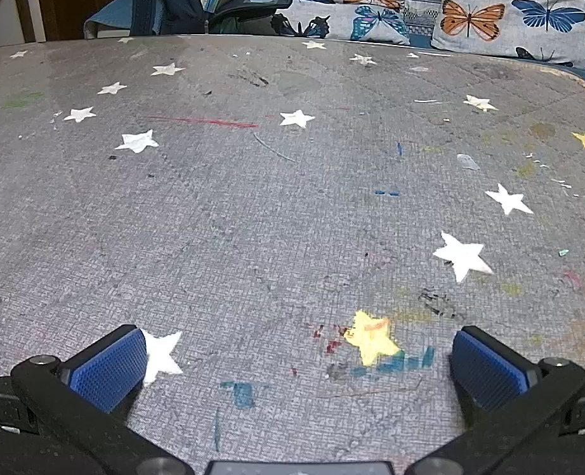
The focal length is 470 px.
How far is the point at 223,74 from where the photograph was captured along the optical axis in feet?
1.131

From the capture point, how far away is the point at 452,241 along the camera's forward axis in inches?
7.68

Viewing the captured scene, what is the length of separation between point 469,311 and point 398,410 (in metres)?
0.051

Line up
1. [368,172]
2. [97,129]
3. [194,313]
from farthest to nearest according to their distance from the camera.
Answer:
[97,129], [368,172], [194,313]

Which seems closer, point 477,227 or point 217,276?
point 217,276

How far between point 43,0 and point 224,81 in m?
2.352

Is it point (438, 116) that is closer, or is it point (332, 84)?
point (438, 116)

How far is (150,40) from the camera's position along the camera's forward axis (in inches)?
16.86

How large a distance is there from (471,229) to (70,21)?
2.592 m

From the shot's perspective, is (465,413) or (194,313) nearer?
(465,413)

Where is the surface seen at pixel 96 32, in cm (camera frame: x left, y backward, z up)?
(54.1, -112.7, 55.9)

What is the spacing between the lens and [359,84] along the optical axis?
32.9cm

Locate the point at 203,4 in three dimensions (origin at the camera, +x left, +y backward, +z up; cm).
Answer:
(22.8, -108.4, 59.3)

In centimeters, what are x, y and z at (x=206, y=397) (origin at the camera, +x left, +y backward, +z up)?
(2.7, -14.0, -5.0)

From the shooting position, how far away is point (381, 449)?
0.126m

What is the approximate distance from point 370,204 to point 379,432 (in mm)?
113

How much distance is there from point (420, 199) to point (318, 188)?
49 mm

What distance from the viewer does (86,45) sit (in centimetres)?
43.4

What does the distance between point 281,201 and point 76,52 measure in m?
0.336

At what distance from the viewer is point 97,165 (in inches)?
9.73

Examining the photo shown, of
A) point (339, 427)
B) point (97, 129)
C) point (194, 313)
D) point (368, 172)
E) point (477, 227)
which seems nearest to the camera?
point (339, 427)

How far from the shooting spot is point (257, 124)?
279mm

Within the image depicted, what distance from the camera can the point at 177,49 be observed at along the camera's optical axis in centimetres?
39.7
